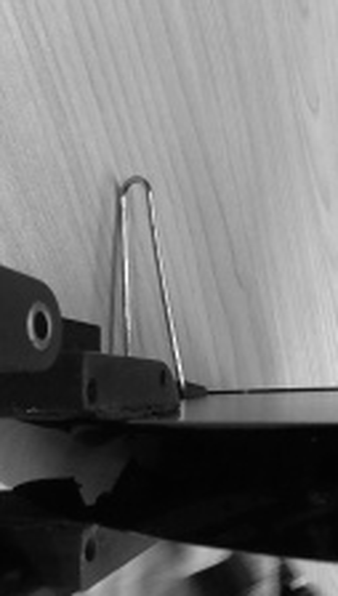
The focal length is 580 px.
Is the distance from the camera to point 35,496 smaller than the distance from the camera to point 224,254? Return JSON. {"answer": true}
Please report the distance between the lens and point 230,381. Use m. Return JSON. {"answer_m": 0.265}
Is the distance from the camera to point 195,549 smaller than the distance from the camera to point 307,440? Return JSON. {"answer": false}
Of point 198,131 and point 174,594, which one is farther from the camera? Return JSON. {"answer": "point 198,131"}
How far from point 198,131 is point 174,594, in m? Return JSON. {"answer_m": 0.174}
